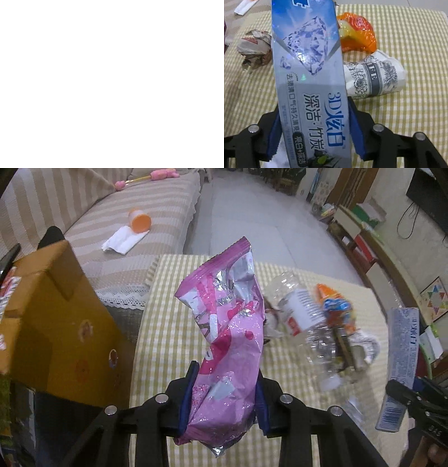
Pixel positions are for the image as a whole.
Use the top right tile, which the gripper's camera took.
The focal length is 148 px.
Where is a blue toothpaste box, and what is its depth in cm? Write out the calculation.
Position in the image: (310, 76)
Edge pixels: (276, 91), (344, 82)
Span in the image = √((344 - 276)² + (91 - 82)²) = 69 px
Physical span ≈ 4.7 cm
Distance from the camera = focal length × physical span / span in the image = 148 × 4.7 / 69 = 10.1 cm
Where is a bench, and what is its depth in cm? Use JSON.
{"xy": [424, 46], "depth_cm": 21.2}
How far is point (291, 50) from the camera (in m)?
0.097
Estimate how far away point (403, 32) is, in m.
0.240
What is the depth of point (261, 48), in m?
0.250
